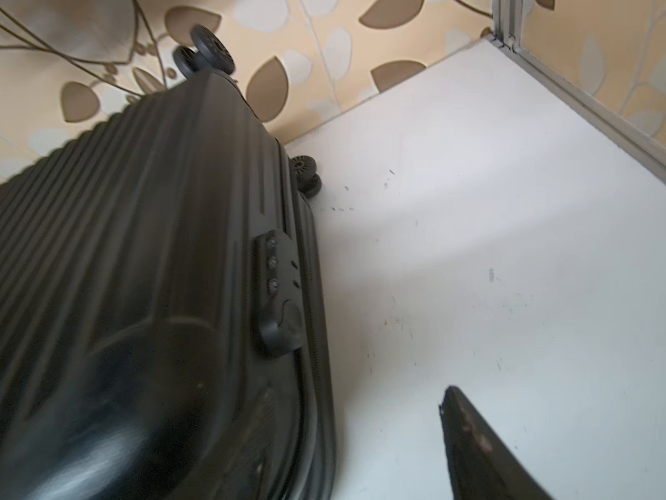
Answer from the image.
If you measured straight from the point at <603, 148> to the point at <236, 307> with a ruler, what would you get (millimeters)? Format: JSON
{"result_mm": 383}
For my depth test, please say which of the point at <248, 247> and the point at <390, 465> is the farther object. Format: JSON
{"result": "point at <390, 465>"}
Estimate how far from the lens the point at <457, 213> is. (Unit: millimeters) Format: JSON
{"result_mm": 316}
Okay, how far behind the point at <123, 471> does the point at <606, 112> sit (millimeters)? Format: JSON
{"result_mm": 249}
